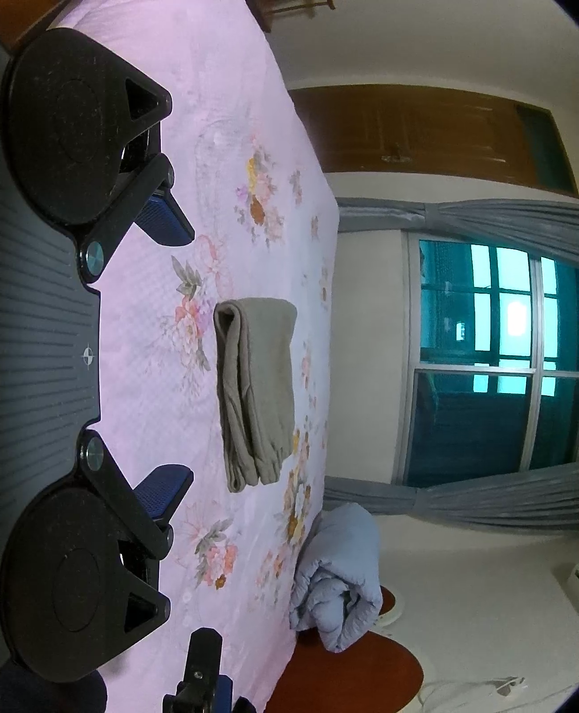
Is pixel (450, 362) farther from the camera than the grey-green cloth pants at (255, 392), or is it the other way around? Pixel (450, 362).
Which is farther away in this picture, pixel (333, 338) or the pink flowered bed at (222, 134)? Pixel (333, 338).
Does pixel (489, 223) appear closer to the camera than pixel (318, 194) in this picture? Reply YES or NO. NO.
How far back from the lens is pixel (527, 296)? Around 1.68 metres.
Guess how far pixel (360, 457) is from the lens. Around 1.97 metres.
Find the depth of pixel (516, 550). Around 1.52 metres.
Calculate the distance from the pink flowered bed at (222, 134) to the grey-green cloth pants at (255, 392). Around 0.38 metres.
